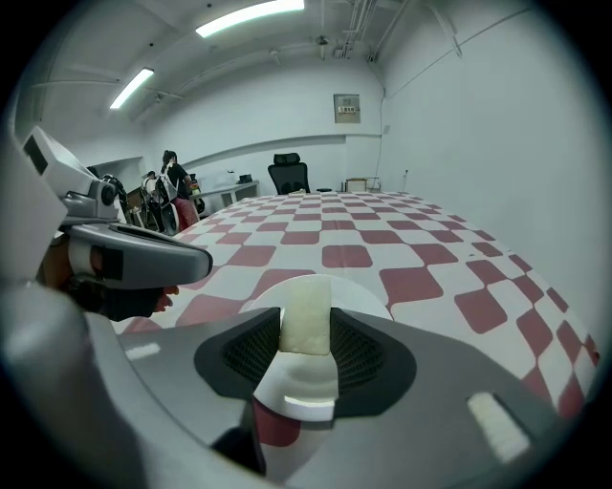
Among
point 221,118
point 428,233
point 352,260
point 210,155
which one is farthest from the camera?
point 210,155

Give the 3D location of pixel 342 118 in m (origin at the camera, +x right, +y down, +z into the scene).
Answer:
(0.660, -2.158, 2.075)

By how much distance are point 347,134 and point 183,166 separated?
3.886 meters

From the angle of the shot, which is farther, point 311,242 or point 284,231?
point 284,231

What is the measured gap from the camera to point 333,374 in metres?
0.090

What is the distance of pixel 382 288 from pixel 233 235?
0.356 m

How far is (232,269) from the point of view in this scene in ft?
0.764

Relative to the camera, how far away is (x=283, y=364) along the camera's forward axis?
99mm

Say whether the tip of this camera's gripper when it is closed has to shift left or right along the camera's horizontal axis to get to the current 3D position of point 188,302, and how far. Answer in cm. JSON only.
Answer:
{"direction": "left", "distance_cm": 16.0}

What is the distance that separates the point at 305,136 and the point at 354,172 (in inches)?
44.86

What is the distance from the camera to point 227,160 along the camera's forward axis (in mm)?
2676

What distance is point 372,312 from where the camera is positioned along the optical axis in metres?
0.134

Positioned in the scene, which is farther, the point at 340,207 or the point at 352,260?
the point at 340,207

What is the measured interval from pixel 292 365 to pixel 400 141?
8.663 ft

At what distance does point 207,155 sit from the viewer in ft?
8.427

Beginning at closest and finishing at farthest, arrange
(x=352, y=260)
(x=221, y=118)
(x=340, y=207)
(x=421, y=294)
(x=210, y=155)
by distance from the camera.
(x=421, y=294) → (x=352, y=260) → (x=340, y=207) → (x=221, y=118) → (x=210, y=155)

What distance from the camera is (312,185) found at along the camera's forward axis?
2815 mm

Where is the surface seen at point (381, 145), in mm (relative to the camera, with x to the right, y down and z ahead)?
(1404, -1771, 2231)

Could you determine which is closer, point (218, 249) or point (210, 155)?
point (218, 249)

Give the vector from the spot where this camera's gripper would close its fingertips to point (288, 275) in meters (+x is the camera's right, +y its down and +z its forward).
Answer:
(-0.019, -0.001, 0.107)

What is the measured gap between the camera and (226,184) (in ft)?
7.786

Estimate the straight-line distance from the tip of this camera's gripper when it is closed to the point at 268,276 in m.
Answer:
0.118

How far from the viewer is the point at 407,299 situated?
15.0cm

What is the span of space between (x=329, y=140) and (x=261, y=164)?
1410 mm

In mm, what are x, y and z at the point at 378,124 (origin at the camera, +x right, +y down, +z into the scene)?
(1300, -2080, 2018)

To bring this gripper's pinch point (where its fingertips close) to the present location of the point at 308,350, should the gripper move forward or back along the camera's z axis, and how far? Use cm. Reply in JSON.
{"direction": "back", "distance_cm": 1.8}

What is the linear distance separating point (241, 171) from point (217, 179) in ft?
2.046
